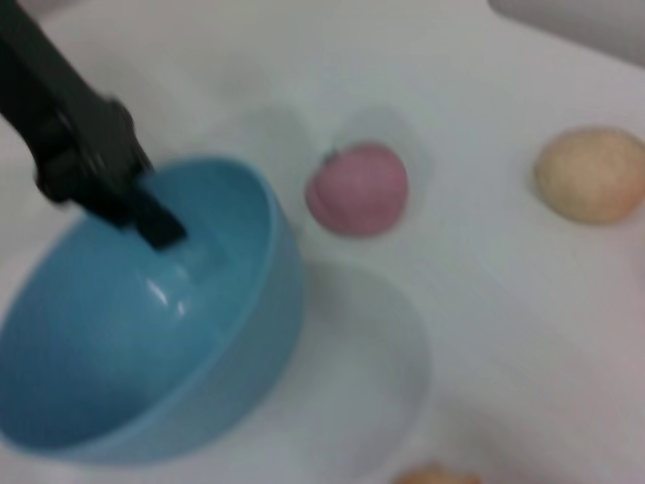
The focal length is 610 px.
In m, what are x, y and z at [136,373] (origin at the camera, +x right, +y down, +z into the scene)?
(-0.106, 0.071, 0.336)

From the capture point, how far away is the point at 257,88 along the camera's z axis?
50.0 centimetres

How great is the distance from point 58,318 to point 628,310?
0.300 metres

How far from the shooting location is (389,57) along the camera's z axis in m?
0.490

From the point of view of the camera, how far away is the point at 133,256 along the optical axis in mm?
358

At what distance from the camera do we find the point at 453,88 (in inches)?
17.76

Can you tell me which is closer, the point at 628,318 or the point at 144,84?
the point at 628,318

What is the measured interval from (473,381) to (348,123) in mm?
220

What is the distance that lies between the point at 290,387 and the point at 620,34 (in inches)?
14.67

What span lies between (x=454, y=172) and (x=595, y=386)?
160mm

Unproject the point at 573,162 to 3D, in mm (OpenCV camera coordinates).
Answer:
(136, -45, 341)

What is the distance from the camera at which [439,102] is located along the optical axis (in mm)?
445

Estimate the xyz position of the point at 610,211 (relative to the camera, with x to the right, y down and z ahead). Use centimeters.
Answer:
(15.8, -1.8, 34.6)

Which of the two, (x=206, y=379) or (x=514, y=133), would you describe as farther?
(x=514, y=133)

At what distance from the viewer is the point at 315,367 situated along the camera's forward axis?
1.075 feet

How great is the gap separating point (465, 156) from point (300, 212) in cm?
11.5

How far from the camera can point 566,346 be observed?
1.020 ft

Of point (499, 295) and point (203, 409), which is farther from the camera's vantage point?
point (499, 295)

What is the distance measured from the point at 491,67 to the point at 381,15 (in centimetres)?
12.5

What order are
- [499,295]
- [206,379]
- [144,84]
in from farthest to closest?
[144,84]
[499,295]
[206,379]

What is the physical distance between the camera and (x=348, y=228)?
0.377 metres

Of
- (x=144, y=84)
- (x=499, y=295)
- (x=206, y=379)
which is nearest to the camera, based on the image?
(x=206, y=379)

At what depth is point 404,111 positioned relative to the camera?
1.462 ft
